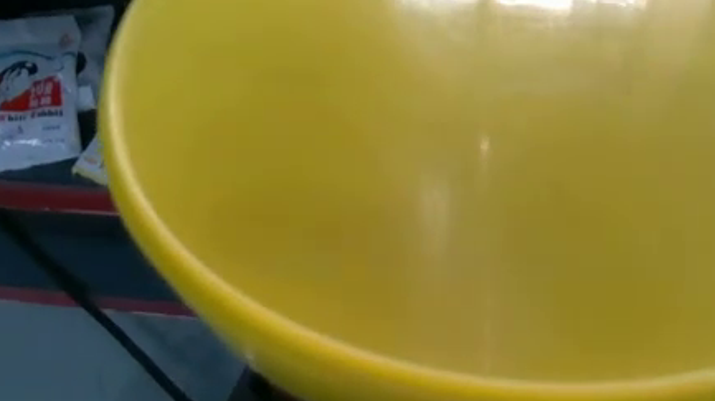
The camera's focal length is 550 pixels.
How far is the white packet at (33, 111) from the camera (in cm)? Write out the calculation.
Real size ~ 21.2 cm
Opposite edges: (25, 19), (38, 164)
Size in pixels = sqrt((38 - 25)**2 + (164 - 19)**2) = 146 px
Distance from the camera = focal length * real size / size in pixels = 550 * 21.2 / 146 = 79.9 cm
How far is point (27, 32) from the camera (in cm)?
76.5
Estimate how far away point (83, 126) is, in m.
0.762
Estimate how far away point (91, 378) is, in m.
1.138
